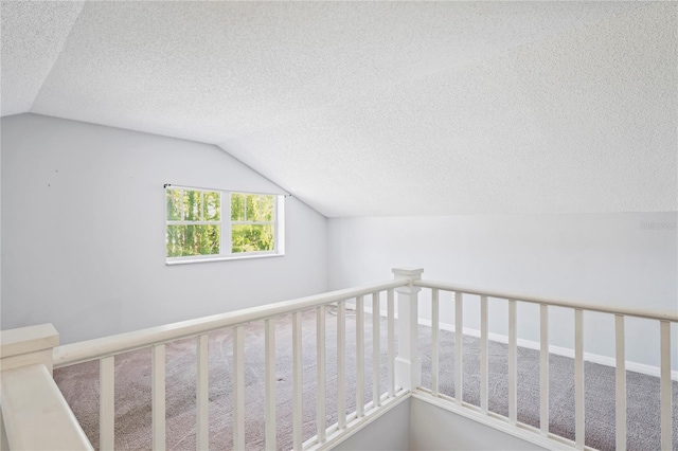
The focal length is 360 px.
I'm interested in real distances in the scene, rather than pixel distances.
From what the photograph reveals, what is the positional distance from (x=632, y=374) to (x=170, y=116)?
4.41 meters

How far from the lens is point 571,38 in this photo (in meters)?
1.79

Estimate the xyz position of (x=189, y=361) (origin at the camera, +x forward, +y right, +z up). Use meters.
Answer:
(3.14, -1.31, -1.19)

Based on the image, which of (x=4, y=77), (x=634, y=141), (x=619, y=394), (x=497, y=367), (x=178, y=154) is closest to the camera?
(x=619, y=394)

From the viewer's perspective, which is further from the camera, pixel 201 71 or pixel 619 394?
pixel 201 71

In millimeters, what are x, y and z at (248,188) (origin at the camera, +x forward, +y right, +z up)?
(4527, -1145, 462)

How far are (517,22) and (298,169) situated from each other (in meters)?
2.82

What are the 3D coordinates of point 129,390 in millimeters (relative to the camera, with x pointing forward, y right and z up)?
(2637, -1540, -1212)

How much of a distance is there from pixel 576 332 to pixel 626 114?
136cm

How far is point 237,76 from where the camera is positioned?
2.26 metres

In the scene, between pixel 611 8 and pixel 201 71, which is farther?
pixel 201 71

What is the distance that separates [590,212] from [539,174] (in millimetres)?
732

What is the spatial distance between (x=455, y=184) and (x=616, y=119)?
1.37m

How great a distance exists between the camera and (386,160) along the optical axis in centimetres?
339

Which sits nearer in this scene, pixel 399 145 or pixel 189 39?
pixel 189 39

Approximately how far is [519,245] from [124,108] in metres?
3.77

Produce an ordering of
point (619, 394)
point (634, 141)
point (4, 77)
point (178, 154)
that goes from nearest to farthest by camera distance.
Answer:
point (619, 394) < point (4, 77) < point (634, 141) < point (178, 154)

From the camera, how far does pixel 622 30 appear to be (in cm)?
168

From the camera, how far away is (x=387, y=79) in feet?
7.74

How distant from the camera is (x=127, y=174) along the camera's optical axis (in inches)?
141

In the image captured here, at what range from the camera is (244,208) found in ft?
15.4

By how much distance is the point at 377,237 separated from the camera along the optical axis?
481 centimetres

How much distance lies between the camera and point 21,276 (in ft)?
9.81
